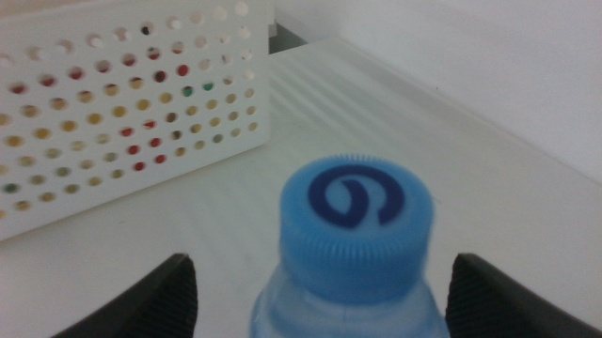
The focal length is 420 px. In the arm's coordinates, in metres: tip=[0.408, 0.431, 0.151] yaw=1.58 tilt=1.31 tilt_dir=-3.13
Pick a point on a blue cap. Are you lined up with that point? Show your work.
Blue cap: pixel (356, 221)
Going straight down, the gripper lands: below the picture
Error right in the picture ≈ 0.031 m
Error up in the picture ≈ 0.149 m
Picture right, in the arm's axes = (cos(yaw), sin(yaw)) = (cos(1.58), sin(1.58)) = (-0.009, 1.000)
Picture up, in the arm's axes = (-sin(yaw), cos(yaw)) = (-1.000, -0.009)
Move = error right × picture right + error up × picture up = 0.031 × (-0.009, 1.000) + 0.149 × (-1.000, -0.009) = (-0.149, 0.030) m
New position = tip + move = (0.408, 0.431) + (-0.149, 0.030) = (0.259, 0.461) m
Distance to move = √((-0.149)² + 0.030²) = 0.152 m
Lined up (within 0.02 m)? 0.152 ≥ 0.02, so no
